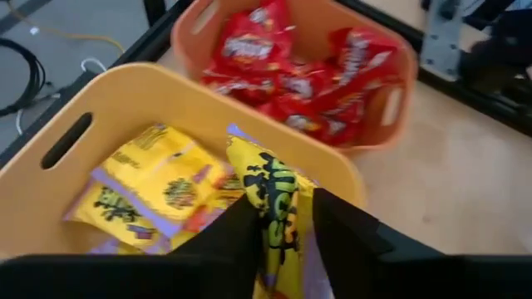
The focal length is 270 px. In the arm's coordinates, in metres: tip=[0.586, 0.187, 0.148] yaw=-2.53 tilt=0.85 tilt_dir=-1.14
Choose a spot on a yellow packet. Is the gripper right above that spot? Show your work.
Yellow packet: pixel (278, 207)
Spot straight below the gripper: (293, 199)
Gap right in the image ≈ -0.010 m
Gap up in the image ≈ -0.010 m
Image right, in the arm's axes = (cos(yaw), sin(yaw)) = (cos(-2.53), sin(-2.53)) = (-0.819, -0.574)
Image up, in the arm's axes = (-sin(yaw), cos(yaw)) = (0.574, -0.819)
Move = gap right * image right + gap up * image up = -0.010 * (-0.819, -0.574) + (-0.010) * (0.574, -0.819) = (0.002, 0.014) m
Goal = tip + move = (0.586, 0.187) + (0.002, 0.014) = (0.588, 0.201) m
Length of the move = sqrt(0.002^2 + 0.014^2) = 0.014 m
Lined up (within 0.02 m)? 0.014 < 0.02, so yes
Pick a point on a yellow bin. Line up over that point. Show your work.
Yellow bin: pixel (57, 179)
Spot straight below the gripper: (293, 199)
Gap right in the image ≈ -0.136 m
Gap up in the image ≈ 0.033 m
Image right, in the arm's axes = (cos(yaw), sin(yaw)) = (cos(-2.53), sin(-2.53)) = (-0.819, -0.574)
Image up, in the arm's axes = (-sin(yaw), cos(yaw)) = (0.574, -0.819)
Move = gap right * image right + gap up * image up = -0.136 * (-0.819, -0.574) + 0.033 * (0.574, -0.819) = (0.130, 0.051) m
Goal = tip + move = (0.586, 0.187) + (0.130, 0.051) = (0.716, 0.238) m
Length of the move = sqrt(0.130^2 + 0.051^2) = 0.140 m
Lined up before the move (within 0.02 m)? 0.140 >= 0.02, so no
